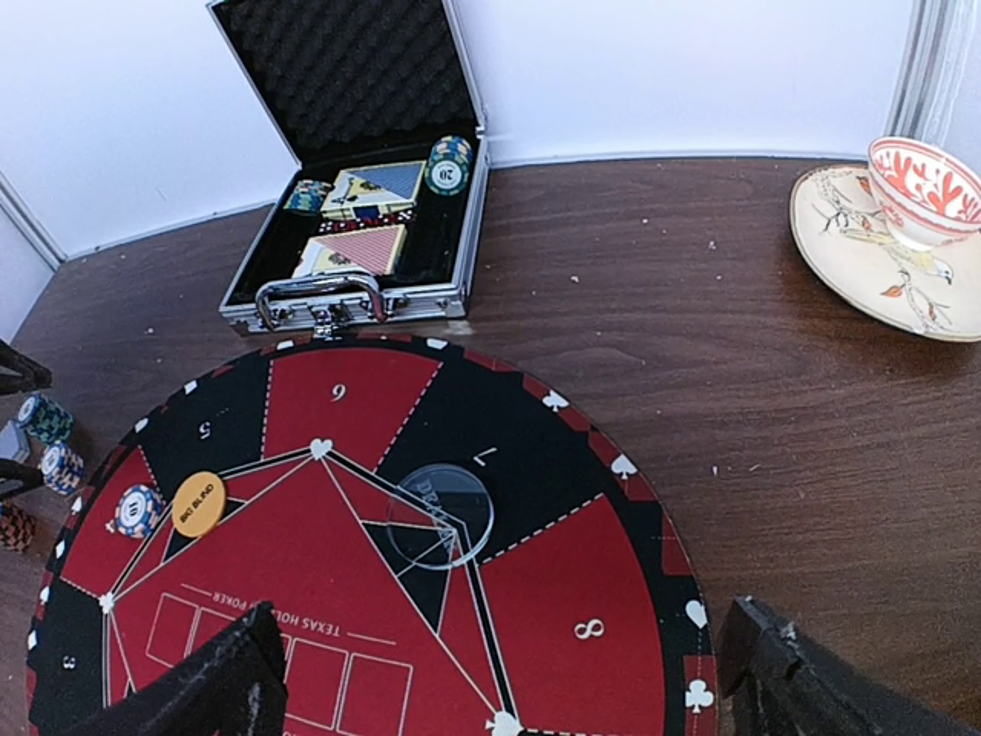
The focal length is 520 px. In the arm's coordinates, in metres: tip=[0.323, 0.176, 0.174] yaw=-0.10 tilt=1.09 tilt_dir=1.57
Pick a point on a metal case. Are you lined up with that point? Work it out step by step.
Metal case: at (334, 299)
Going straight down, the gripper lands at: (568, 681)
Error right in the picture ≈ -0.144 m
Error up in the picture ≈ 0.246 m
Picture right, in the arm's axes = (cos(yaw), sin(yaw)) = (cos(-0.10), sin(-0.10)) = (0.995, -0.100)
Picture up, in the arm's axes = (-sin(yaw), cos(yaw)) = (0.100, 0.995)
Move = error right * picture right + error up * picture up = -0.144 * (0.995, -0.100) + 0.246 * (0.100, 0.995) = (-0.119, 0.259) m
New position = tip + move = (0.323, 0.176) + (-0.119, 0.259) = (0.204, 0.435) m
Length of the move = sqrt((-0.119)^2 + 0.259^2) = 0.285 m
Lined up (within 0.02 m)? 0.285 >= 0.02, so no
